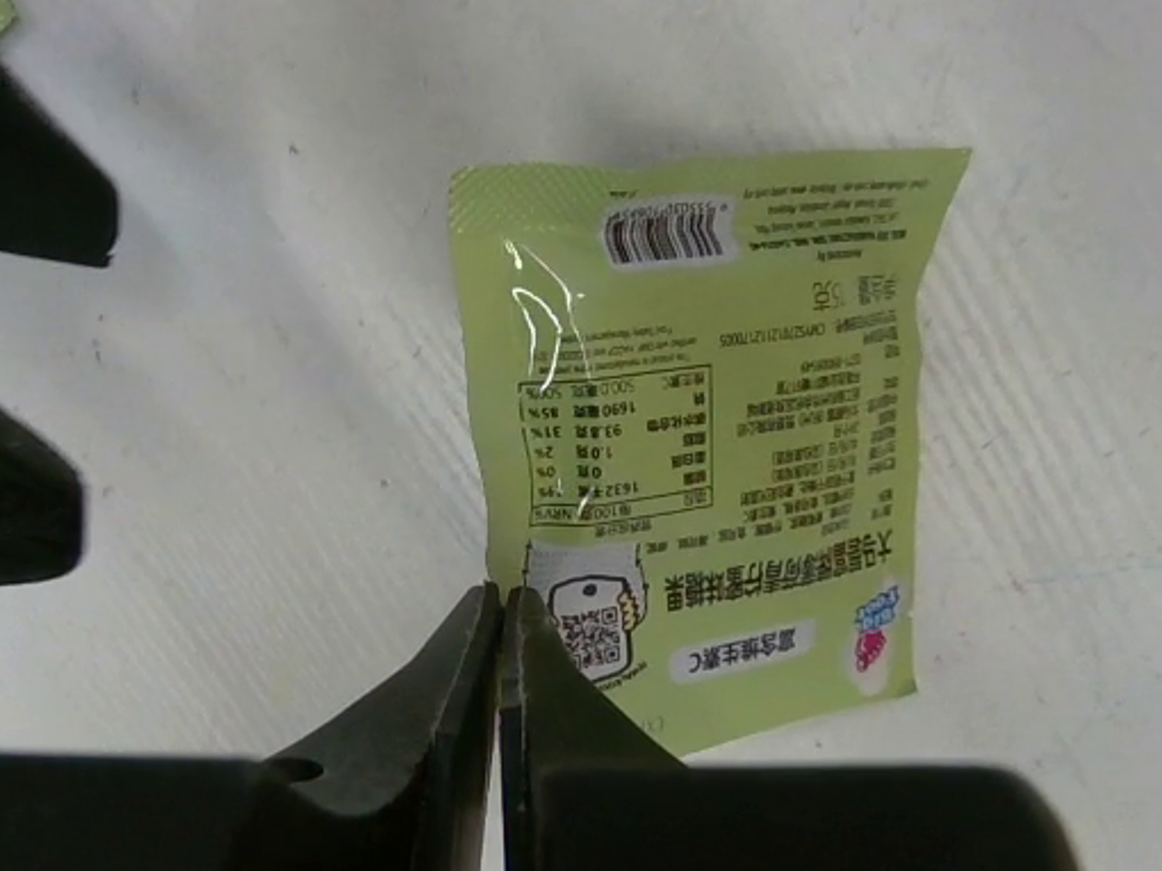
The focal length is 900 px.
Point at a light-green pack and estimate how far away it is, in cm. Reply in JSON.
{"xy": [693, 336], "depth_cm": 14.2}
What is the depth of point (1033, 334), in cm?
16.1
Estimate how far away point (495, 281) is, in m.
0.13
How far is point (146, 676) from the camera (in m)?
0.23
